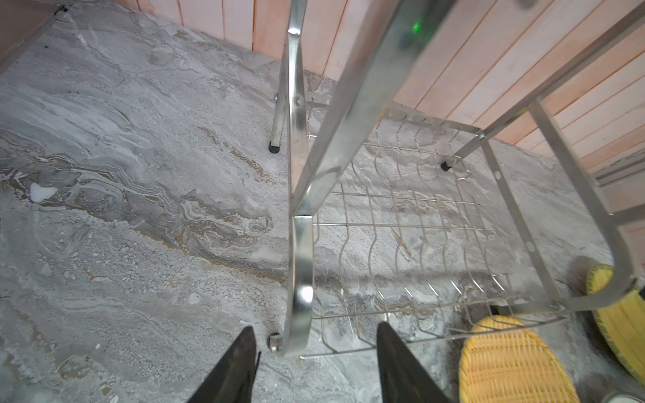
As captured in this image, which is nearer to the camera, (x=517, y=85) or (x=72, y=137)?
(x=72, y=137)

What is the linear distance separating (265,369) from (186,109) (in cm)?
31.3

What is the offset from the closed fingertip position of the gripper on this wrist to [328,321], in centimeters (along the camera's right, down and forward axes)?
(1.5, 6.7, 15.8)

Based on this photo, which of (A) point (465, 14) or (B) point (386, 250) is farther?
(A) point (465, 14)

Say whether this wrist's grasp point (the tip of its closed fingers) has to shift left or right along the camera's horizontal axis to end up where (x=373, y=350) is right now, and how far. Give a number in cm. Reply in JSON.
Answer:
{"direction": "right", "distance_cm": 6.5}

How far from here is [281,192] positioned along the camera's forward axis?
29.7 cm

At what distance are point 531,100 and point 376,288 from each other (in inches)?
11.69

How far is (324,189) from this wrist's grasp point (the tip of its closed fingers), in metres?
0.059

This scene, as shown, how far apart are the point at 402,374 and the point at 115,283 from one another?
0.849 feet

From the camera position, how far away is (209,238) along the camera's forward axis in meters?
0.250

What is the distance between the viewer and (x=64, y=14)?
313 mm

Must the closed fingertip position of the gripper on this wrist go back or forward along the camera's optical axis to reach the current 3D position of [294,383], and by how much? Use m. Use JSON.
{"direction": "forward", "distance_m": 0.126}

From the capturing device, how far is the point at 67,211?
0.732ft

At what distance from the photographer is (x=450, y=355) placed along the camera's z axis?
0.277m

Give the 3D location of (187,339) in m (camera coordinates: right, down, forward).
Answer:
(-0.119, 0.114, 0.210)

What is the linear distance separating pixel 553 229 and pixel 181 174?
64.9 cm

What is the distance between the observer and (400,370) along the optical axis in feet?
0.223

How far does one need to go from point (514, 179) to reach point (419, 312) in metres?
0.376

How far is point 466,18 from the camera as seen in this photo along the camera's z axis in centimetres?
35.7

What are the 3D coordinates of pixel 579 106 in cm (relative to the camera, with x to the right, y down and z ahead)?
(53.9, -19.5, 46.2)

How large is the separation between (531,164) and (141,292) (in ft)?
2.411

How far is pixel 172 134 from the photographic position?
0.286 m

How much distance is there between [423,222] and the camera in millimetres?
348

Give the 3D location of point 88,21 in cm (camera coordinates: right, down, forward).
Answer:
(-32.1, -24.6, 31.9)

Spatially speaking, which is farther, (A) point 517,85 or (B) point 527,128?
(B) point 527,128

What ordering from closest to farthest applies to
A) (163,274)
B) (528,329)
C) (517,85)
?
(163,274) < (528,329) < (517,85)

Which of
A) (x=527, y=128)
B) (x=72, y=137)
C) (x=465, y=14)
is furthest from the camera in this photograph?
(x=527, y=128)
